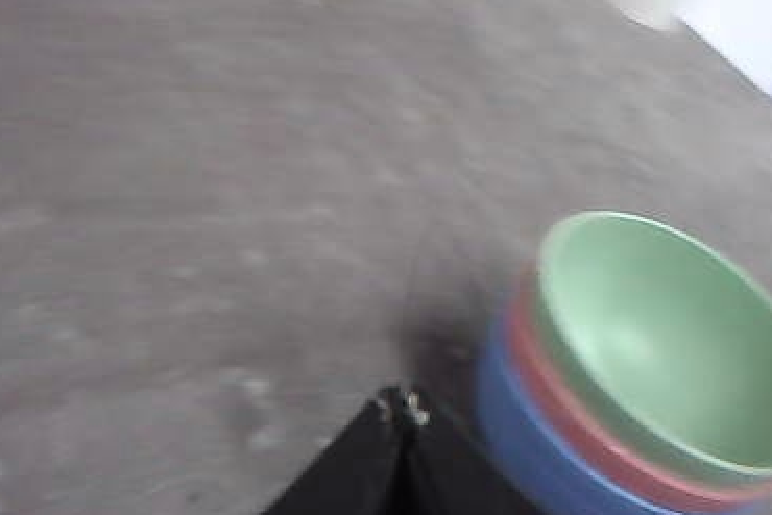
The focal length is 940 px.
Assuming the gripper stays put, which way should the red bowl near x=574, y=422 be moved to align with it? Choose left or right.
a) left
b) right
a
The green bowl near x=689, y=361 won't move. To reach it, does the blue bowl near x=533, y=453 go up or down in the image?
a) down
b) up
b
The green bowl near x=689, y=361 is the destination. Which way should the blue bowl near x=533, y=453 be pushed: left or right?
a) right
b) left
a
